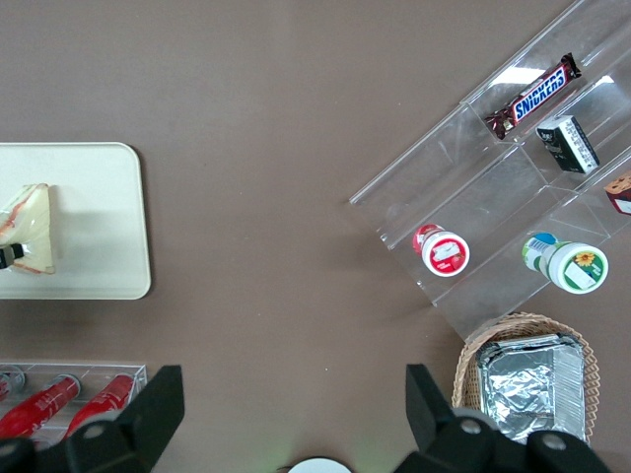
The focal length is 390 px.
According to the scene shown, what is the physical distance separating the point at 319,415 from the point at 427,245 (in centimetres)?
40.5

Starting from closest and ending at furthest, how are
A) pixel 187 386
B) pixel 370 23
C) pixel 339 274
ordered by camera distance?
pixel 370 23 < pixel 339 274 < pixel 187 386

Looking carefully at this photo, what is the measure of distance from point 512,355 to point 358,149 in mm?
371

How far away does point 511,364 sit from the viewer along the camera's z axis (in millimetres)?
562

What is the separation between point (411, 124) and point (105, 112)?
1.491 ft

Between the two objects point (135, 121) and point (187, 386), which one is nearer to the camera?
point (135, 121)

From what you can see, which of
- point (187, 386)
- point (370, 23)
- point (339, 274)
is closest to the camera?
point (370, 23)

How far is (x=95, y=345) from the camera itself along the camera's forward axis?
66.6 centimetres

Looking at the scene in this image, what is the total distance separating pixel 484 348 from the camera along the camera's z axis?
57.9 cm

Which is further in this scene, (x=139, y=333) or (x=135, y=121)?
(x=139, y=333)

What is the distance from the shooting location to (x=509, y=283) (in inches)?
22.33

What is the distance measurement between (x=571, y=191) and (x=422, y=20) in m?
0.317

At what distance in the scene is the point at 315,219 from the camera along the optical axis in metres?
0.609

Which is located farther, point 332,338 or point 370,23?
point 332,338

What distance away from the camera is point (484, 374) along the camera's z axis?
56.2 cm

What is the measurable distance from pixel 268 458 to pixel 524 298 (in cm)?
51.0

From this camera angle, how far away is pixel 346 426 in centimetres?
68.1

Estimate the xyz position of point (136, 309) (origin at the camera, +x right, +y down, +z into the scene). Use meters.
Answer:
(-0.305, 0.126, 0.648)

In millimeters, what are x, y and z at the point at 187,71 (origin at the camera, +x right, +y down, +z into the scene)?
(-194, -235, 569)

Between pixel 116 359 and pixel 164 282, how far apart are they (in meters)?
0.168

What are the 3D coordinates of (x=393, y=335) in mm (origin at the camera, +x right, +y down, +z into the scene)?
(119, 168, 645)

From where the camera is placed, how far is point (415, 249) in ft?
1.644

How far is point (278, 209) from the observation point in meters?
0.607
